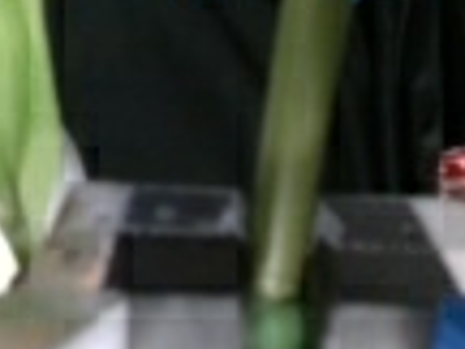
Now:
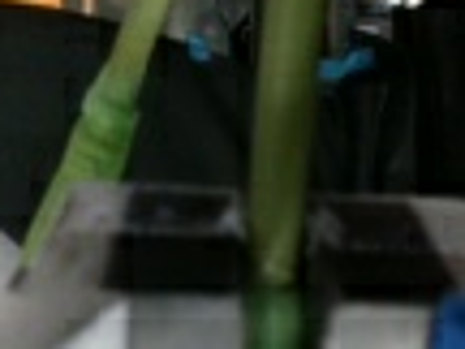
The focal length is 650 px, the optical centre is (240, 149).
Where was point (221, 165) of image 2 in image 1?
[238, 94]
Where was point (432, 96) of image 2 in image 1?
[453, 23]
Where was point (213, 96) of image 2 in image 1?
[225, 23]
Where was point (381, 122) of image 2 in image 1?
[403, 38]
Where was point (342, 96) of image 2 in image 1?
[360, 16]
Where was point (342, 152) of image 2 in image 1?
[363, 74]
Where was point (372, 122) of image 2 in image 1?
[394, 38]
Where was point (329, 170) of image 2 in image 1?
[351, 93]
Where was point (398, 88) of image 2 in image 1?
[420, 1]
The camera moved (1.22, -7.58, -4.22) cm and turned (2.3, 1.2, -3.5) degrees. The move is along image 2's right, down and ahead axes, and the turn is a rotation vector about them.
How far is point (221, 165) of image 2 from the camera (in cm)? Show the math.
Match in image 1: (238, 94)
Lens distortion: small
Corrected for the turn = (238, 94) rotated by (-2.3, -1.2, 3.5) degrees = (227, 120)
Parallax in y = 120 − 165 = -45 px
Pixels from centre = 120 − 149 = -29 px
Depth = (focal length × move down − pixels from centre × move ahead) / parallax = (650 × (-7.58) − (-29) × (-4.22)) / (-45) = (-4927 − 122.38) / (-45) = -5049.38 / (-45) = 112.2 cm
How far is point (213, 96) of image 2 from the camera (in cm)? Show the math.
Match in image 1: (225, 23)
Lens distortion: small
Corrected for the turn = (225, 23) rotated by (-2.3, -1.2, 3.5) degrees = (218, 49)
Parallax in y = 49 − 96 = -47 px
Pixels from centre = 49 − 149 = -100 px
Depth = (focal length × move down − pixels from centre × move ahead) / parallax = (650 × (-7.58) − (-100) × (-4.22)) / (-47) = (-4927 − 422) / (-47) = -5349 / (-47) = 113.8 cm
